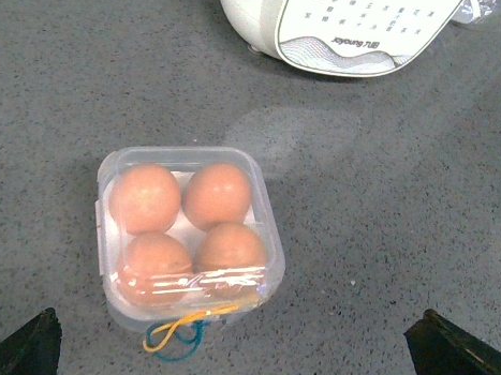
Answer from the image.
**If the end effector travels 200 mm straight along where it's pointed, does it stop short of the white kitchen appliance located at (362, 25)? Reply YES or NO.**
YES

**What is the Euclidean distance from the gripper fingertips to the box located at (202, 288)? Reply in plain English.**
The box located at (202, 288) sits 122 mm from the gripper's fingertips.

**Determine if the white kitchen appliance located at (362, 25) is positioned left of the end effector. Reply YES or NO.**
NO

**To aim the TCP right at the white kitchen appliance located at (362, 25), is that up or down in the image? Reply in plain English.**
To aim directly at the white kitchen appliance located at (362, 25), the end effector must shift, in its own camera frame, up.

